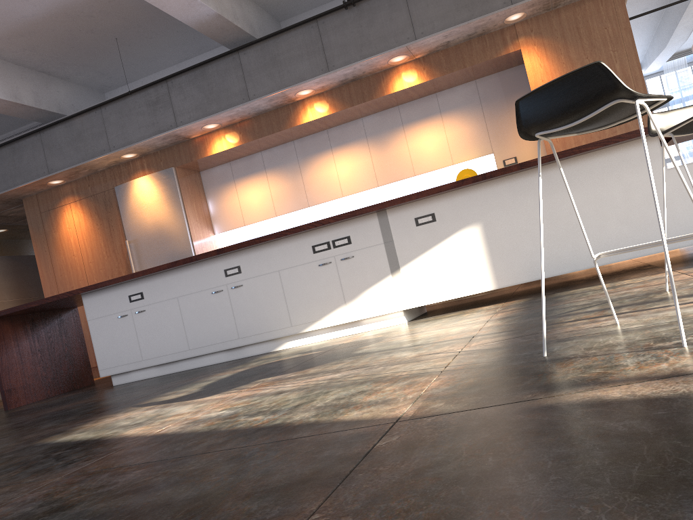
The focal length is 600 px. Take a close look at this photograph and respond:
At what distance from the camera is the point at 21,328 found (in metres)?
6.22

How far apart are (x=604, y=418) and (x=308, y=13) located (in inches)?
298

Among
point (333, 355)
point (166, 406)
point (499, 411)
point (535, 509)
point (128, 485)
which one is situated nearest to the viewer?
point (535, 509)

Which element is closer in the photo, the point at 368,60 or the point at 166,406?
the point at 166,406

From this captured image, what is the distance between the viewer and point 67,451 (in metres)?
2.34

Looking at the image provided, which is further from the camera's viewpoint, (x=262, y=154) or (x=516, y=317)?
(x=262, y=154)

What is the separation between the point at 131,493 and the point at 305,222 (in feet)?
22.2

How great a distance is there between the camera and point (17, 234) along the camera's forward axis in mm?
9867

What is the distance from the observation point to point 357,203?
7.85 meters

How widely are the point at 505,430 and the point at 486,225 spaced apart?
3408 millimetres

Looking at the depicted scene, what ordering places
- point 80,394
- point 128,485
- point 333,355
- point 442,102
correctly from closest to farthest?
point 128,485 < point 333,355 < point 80,394 < point 442,102

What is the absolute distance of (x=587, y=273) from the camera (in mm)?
5547

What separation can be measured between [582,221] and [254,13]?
15.9 ft

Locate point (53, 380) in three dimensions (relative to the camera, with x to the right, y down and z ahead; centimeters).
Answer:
(-342, 115, 644)

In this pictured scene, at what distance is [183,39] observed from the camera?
25.1 feet

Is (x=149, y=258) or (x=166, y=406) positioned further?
(x=149, y=258)

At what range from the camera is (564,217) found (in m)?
4.34

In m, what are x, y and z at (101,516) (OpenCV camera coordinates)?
(-0.58, 0.53, 1.30)

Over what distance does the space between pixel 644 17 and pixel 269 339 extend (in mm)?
9831

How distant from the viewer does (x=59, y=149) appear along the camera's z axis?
768 centimetres

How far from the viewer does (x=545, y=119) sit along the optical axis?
74.2 inches

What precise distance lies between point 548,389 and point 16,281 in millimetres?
9978

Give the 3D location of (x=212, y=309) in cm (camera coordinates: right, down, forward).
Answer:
(-140, 32, 526)
